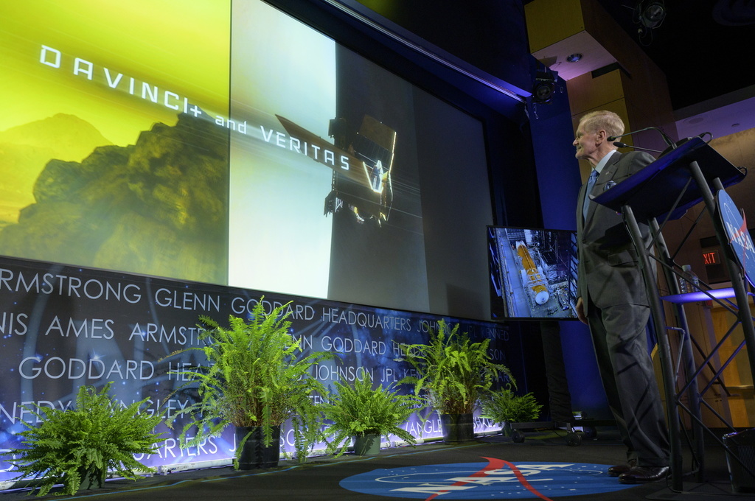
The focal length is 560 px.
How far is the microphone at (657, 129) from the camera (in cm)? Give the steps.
Opposite edges: (607, 140), (671, 137)
Real span across the line of sight ≈ 21.1 cm
Span in the image = √((671 − 607)² + (140 − 137)²) = 64 px
Distance = focal length × real span ÷ span in the image = 560 × 21.1 ÷ 64 = 184.6 cm
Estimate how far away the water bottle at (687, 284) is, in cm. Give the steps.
Opposite edges: (689, 264), (689, 292)
Real span across the line of sight ≈ 9.6 cm
Span in the image = 292 − 264 = 28 px
Distance = focal length × real span ÷ span in the image = 560 × 9.6 ÷ 28 = 192.0 cm
